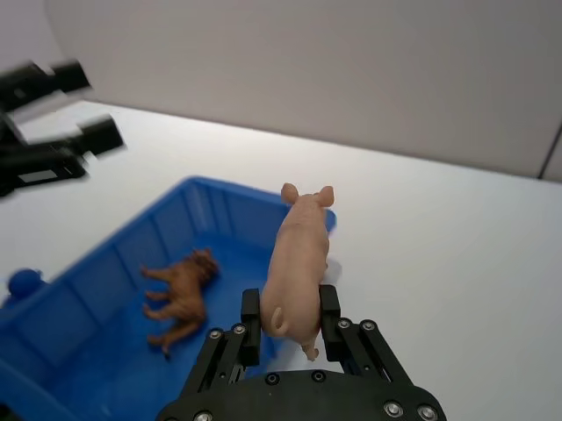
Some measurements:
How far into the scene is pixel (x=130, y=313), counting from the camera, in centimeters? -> Roughly 32.7 cm.
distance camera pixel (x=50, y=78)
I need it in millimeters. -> Maybe 225 mm.
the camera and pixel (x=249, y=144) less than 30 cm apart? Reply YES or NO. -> NO.
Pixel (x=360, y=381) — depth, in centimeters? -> That's 10.8 cm.
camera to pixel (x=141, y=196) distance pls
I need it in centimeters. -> Roughly 49.6 cm.
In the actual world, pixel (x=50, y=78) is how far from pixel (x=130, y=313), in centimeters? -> ~21.2 cm
